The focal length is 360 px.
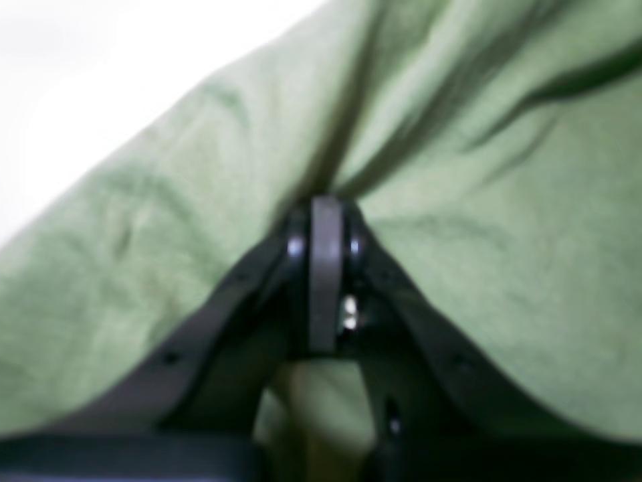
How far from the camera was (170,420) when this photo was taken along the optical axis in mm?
51

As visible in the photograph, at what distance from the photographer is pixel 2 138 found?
0.11m

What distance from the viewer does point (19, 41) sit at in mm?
116

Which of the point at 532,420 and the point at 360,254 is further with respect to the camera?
the point at 360,254

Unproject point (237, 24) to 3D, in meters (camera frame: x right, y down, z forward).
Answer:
(-0.029, -0.074, 0.124)

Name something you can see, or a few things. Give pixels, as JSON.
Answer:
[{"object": "t-shirt", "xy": [552, 281]}]

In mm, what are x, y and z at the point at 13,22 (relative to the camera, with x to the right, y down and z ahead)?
(-101, -72, 118)

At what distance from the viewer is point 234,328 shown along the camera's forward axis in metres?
0.07

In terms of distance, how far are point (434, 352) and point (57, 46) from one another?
0.471 feet

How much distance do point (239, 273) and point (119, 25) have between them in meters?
0.10

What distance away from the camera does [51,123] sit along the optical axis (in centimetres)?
11.6

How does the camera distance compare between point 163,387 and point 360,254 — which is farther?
point 360,254

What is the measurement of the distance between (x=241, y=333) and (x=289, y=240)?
0.100 feet

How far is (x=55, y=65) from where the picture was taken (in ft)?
0.38

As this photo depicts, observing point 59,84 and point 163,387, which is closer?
point 163,387

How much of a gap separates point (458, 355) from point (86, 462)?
0.185ft

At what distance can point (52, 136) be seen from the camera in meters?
0.12

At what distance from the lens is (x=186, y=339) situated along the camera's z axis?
0.218 feet
